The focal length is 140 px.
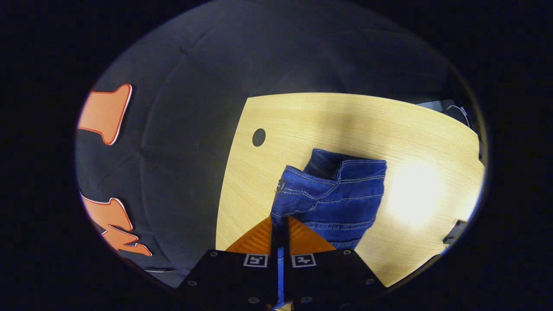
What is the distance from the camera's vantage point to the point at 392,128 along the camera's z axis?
173 millimetres

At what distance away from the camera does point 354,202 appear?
168mm

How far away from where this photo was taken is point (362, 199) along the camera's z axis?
0.166 meters

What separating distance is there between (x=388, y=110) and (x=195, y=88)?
1.529ft

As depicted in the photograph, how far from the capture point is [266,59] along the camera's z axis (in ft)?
1.261

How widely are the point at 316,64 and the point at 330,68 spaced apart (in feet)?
0.248

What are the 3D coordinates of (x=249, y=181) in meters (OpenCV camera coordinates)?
(-0.084, 0.076, 0.399)

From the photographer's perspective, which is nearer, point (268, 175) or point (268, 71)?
point (268, 175)

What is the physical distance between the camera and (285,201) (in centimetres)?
12.8

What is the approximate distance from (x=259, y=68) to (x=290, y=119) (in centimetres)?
29.4

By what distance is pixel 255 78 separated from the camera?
0.431m

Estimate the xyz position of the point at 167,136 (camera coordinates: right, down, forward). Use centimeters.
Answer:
(-29.2, -6.7, 28.0)

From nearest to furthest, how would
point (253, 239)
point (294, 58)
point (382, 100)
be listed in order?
point (253, 239) < point (382, 100) < point (294, 58)

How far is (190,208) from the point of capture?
0.391 meters

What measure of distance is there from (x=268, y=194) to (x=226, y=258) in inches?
11.29

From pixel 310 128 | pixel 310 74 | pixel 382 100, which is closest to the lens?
pixel 382 100

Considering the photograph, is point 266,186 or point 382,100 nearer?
point 382,100

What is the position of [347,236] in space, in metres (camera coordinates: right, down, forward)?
(0.101, 0.128, 0.153)

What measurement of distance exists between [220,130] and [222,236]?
0.502m

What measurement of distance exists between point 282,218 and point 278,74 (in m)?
0.550

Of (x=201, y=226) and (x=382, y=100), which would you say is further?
(x=201, y=226)

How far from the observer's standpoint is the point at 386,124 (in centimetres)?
18.1

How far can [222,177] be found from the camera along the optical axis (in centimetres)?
49.2
